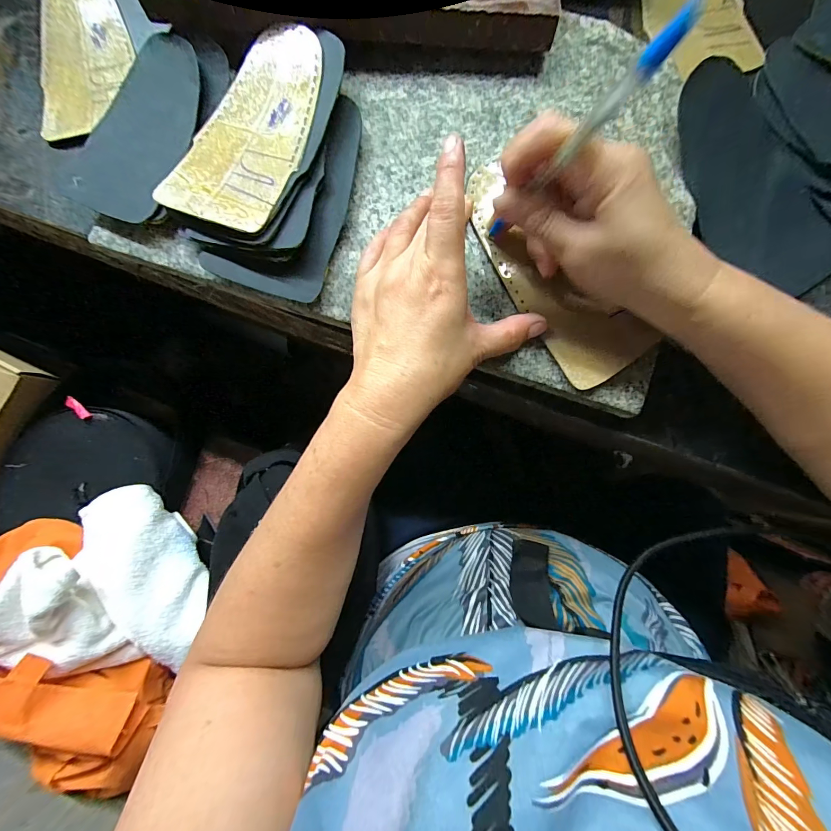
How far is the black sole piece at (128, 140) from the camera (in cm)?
25.8
